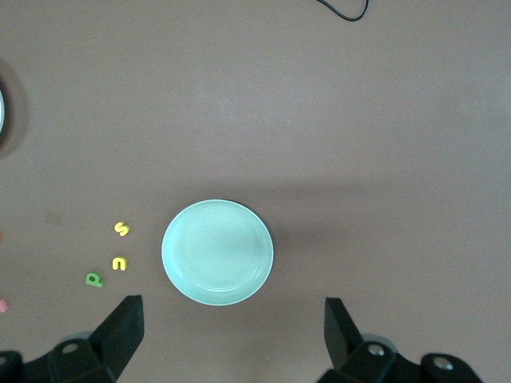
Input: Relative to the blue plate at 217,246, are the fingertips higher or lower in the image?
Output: lower
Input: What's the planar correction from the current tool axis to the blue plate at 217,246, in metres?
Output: left 0.059 / down 0.087
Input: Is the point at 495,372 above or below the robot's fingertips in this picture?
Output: below
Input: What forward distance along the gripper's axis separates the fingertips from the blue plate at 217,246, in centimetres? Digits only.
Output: 40.0
